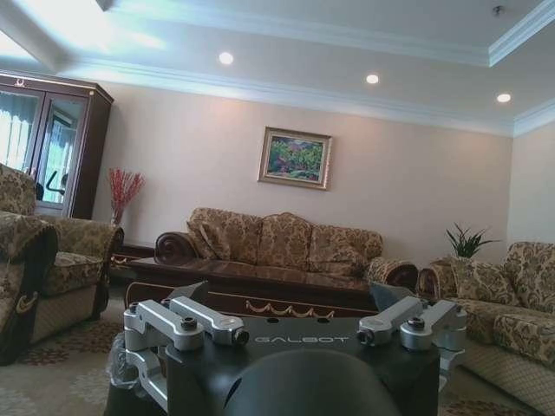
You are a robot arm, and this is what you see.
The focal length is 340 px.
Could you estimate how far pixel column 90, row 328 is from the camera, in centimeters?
215.2 centimeters

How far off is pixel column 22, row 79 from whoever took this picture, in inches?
135.6 inches

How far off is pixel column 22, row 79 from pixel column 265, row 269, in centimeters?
328.9 centimeters

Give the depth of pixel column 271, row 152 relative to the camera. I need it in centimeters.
393.5 centimeters

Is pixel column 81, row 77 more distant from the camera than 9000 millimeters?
No

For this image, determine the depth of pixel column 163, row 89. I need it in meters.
3.955 meters

